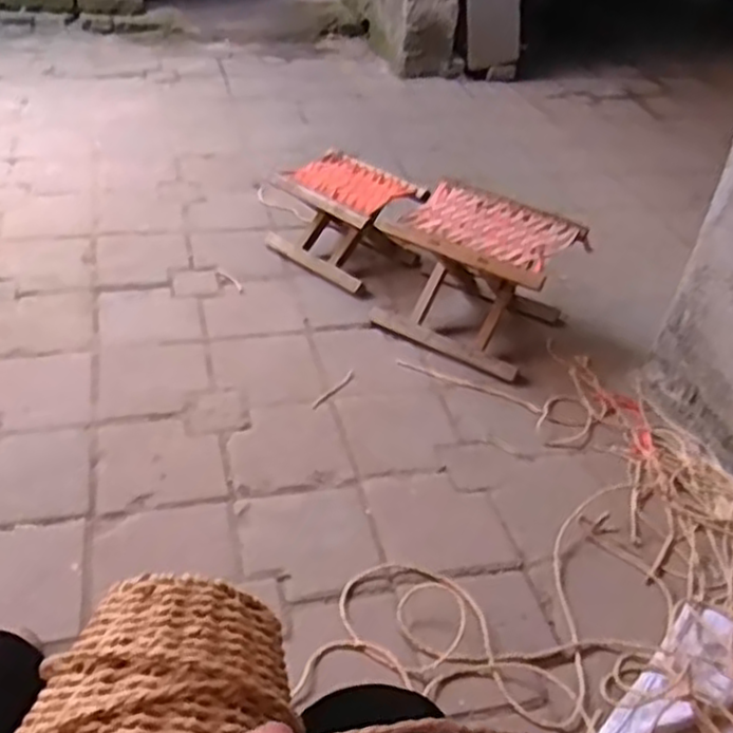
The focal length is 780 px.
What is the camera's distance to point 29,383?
53.77 inches

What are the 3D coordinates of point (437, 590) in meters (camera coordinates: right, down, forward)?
(0.098, 0.309, 1.066)

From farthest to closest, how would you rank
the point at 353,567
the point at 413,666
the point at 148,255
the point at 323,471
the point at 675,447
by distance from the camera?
the point at 148,255, the point at 675,447, the point at 323,471, the point at 353,567, the point at 413,666

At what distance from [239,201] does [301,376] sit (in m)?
0.721

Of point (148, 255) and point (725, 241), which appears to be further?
point (148, 255)

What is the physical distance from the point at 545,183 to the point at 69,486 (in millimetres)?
1639

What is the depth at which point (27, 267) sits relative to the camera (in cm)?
164.5

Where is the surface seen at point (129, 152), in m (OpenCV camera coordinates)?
(-0.650, -0.586, 2.128)

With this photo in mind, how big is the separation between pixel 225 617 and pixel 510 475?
91.9cm

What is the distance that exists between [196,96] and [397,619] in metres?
2.025

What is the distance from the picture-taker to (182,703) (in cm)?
40.3

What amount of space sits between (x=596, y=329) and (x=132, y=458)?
1.041 m

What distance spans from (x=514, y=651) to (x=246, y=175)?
58.89 inches

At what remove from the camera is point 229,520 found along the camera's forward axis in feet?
3.817

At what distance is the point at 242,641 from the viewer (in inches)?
17.94

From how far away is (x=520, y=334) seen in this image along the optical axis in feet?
5.398

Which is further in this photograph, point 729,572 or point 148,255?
point 148,255

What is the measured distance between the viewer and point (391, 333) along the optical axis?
1613mm

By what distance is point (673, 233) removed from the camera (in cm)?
211.8

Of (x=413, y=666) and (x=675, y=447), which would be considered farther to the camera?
(x=675, y=447)

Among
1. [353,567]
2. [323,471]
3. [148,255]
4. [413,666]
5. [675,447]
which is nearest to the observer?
[413,666]

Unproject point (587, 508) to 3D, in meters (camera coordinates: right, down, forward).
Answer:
(0.363, 0.233, 1.275)

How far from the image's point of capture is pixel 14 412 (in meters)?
1.304
